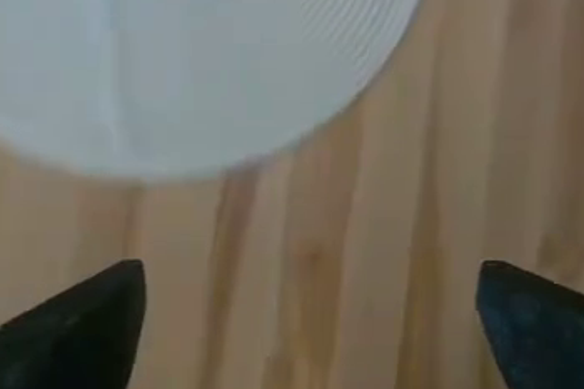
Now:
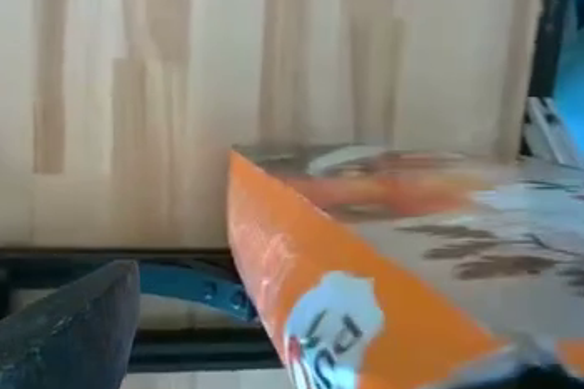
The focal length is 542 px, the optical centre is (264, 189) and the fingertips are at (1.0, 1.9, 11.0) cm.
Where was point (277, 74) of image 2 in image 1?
[411, 381]
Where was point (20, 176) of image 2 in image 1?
out of view
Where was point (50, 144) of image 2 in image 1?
out of view
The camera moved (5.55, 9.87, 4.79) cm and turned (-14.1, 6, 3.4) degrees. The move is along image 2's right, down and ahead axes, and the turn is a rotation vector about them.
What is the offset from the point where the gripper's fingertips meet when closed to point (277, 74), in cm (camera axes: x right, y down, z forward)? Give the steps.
Match in image 1: (411, 381)
Lens distortion: small
With the camera's turn undone = (411, 381) rotated by (14.1, -6, -3.4) degrees = (352, 231)
Disparity in y = 231 - 74 = 157 px
Pixels from centre = 231 - 189 = 42 px
Depth = (focal length * move down - pixels from centre * move ahead) / disparity = (542 * 9.87 - 42 * 4.79) / 157 = (5349.54 - 201.18) / 157 = 5148.36 / 157 = 32.8 cm
Right of the camera = (x - centre x) * depth / focal length = (277 - 264) * 32.8 / 542 = 0.8 cm
Down from the camera = (y - centre y) * depth / focal length = (74 - 189) * 32.8 / 542 = -7.0 cm
From the fingertips = (right, down, depth) - fingertips = (0.8, -7.0, 32.8) - (1.0, 1.9, 11.0) = (-0.2, -8.9, 21.8) cm
Would the fingertips close on that exact spot? no
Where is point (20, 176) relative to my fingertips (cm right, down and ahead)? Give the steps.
Match in image 1: out of view, so can't triangulate
Depth: about 31.7 cm
Right of the camera = (x - centre x) * depth / focal length = (20 - 264) * 31.7 / 542 = -14.3 cm
Down from the camera = (y - centre y) * depth / focal length = (176 - 189) * 31.7 / 542 = -0.8 cm
From the fingertips = (right, down, depth) - fingertips = (-14.3, -0.8, 31.7) - (1.0, 1.9, 11.0) = (-15.3, -2.7, 20.7) cm
Would the fingertips close on that exact spot? no
